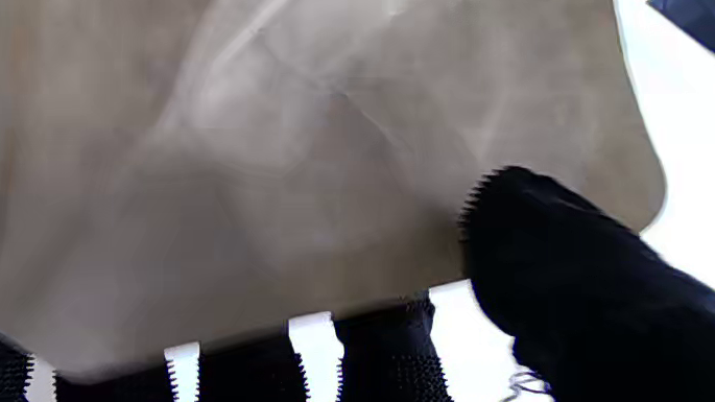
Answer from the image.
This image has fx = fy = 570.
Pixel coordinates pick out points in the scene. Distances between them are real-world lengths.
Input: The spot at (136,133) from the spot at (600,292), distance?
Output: ~6.8 centimeters
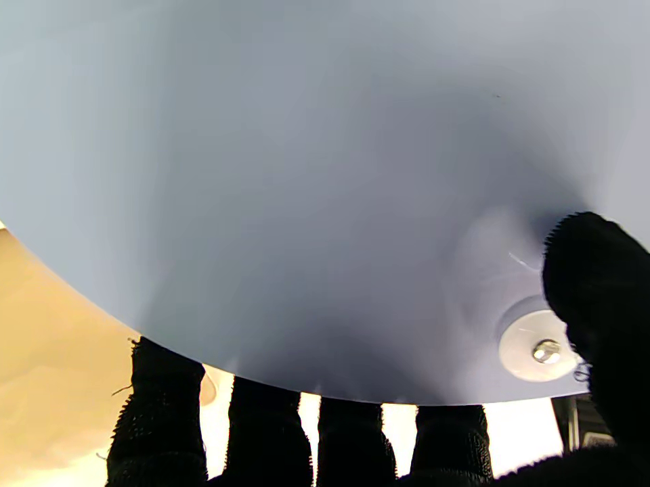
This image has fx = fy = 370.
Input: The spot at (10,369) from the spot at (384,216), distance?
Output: ~36.2 centimeters
